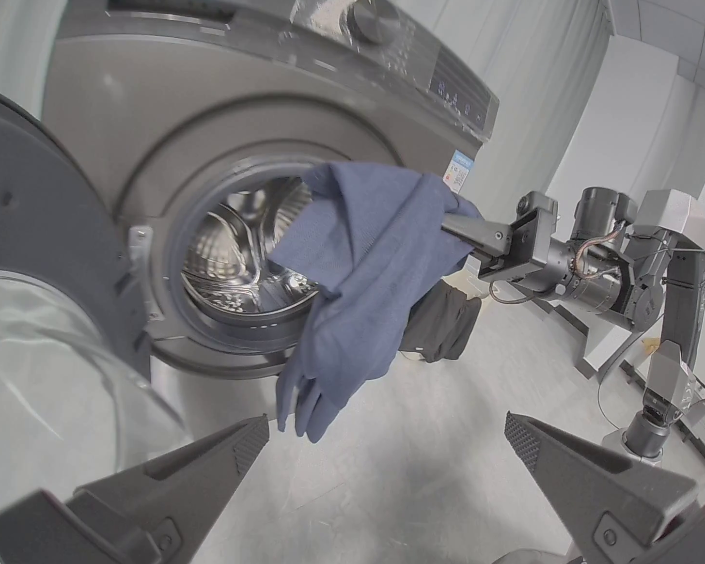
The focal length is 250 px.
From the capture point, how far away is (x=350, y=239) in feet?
0.607

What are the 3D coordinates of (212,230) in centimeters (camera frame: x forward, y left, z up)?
(54.3, 32.2, 11.8)

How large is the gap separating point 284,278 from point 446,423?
27.51 inches

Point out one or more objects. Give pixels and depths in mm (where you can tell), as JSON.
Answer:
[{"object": "dark garment", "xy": [441, 323], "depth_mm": 770}, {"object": "washer door", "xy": [5, 239]}]

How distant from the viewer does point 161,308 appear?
28.4cm

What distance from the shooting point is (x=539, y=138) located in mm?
1349

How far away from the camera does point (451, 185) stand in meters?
0.411

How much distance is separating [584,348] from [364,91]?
101.77 inches

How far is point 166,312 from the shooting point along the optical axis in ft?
0.959

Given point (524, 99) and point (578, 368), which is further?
point (578, 368)

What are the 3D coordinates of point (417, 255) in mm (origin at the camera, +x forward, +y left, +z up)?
(190, -50, 21)

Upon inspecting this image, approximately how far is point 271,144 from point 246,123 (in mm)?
35

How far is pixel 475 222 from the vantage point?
199 millimetres

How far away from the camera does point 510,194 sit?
1616 mm

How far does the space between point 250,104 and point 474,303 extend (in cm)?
85.9

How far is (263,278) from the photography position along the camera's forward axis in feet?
2.273

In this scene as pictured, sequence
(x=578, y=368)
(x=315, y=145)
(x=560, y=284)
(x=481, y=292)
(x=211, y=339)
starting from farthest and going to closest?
(x=578, y=368) → (x=481, y=292) → (x=211, y=339) → (x=315, y=145) → (x=560, y=284)

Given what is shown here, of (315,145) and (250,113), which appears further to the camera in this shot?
(315,145)
